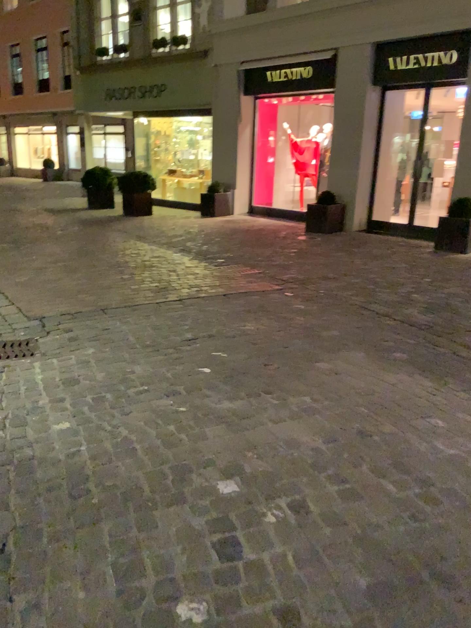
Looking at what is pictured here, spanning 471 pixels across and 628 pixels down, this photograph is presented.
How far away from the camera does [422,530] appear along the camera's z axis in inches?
72.6

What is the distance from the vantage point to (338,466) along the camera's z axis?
2219mm

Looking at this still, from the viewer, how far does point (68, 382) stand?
2.99 metres

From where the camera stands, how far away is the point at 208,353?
346 centimetres

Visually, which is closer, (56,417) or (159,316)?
(56,417)

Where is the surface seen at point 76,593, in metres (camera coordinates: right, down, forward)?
(-0.48, 0.86, 1.57)

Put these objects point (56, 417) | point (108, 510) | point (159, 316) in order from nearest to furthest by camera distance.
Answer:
point (108, 510) < point (56, 417) < point (159, 316)

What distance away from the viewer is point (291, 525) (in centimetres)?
186

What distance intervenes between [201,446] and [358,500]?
0.73m

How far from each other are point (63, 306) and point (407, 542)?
3421 millimetres

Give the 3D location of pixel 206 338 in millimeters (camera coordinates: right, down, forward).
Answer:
(-205, 226, 3740)

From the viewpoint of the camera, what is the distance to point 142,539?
1.79m

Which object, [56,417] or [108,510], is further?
[56,417]

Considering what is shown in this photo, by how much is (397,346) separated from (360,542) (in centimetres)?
220

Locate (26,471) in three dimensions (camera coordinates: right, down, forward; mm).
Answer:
(-865, 683, 2166)

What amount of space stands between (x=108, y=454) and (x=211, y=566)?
0.80 m

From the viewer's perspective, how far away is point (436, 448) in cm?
240

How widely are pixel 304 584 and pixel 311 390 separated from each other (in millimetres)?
1420

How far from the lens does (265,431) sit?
2486 mm

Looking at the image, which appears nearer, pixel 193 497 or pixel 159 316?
pixel 193 497

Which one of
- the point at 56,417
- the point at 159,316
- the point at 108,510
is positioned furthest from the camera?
the point at 159,316

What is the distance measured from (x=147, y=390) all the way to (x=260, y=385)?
64 cm

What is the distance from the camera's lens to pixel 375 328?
414 cm
